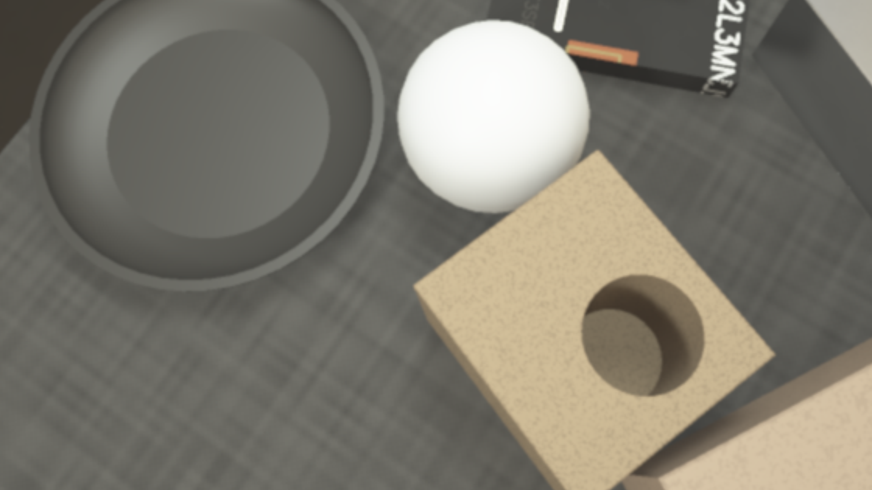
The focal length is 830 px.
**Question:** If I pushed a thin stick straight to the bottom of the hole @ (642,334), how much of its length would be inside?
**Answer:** Approximately 6.1 centimetres

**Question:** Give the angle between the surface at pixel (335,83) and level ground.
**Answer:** Approximately 23 degrees

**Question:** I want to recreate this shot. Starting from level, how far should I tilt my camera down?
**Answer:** Approximately 75 degrees

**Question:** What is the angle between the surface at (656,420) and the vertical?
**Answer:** Approximately 90 degrees

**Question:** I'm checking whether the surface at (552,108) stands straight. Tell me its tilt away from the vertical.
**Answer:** Approximately 53 degrees

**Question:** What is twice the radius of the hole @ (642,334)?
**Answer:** Approximately 3.5 centimetres

